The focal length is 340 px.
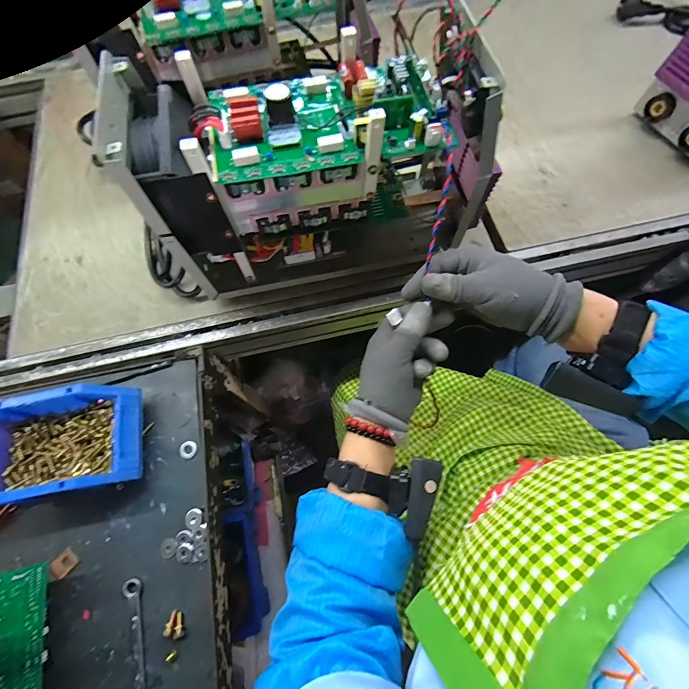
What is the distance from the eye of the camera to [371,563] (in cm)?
29.1

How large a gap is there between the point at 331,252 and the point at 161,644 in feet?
1.57

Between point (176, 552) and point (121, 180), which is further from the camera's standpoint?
point (176, 552)

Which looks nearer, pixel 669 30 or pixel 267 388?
pixel 669 30

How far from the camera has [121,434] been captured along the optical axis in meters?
0.39

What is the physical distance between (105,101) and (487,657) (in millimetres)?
484

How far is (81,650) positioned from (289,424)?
0.76 metres

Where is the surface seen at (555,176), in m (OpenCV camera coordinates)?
(0.335, -0.266, 0.547)

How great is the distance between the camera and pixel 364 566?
0.949ft

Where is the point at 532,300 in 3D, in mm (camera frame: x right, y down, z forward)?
(171, -40, 313)

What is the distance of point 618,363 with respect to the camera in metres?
0.30

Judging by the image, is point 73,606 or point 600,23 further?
point 600,23

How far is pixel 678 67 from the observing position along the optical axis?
488mm

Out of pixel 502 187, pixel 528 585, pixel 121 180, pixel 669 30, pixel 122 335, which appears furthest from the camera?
pixel 669 30

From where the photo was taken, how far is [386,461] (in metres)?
0.34

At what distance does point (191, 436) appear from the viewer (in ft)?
1.37

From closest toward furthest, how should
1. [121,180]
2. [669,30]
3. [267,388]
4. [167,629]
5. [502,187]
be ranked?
[121,180] < [167,629] < [502,187] < [669,30] < [267,388]

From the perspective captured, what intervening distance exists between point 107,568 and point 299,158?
18.78 inches

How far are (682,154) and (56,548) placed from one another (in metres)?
1.01

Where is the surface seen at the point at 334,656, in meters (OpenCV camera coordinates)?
(-0.007, 0.222, 0.245)

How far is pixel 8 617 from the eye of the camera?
327 millimetres

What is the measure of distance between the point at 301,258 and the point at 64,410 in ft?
1.09

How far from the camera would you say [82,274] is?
51.6 cm
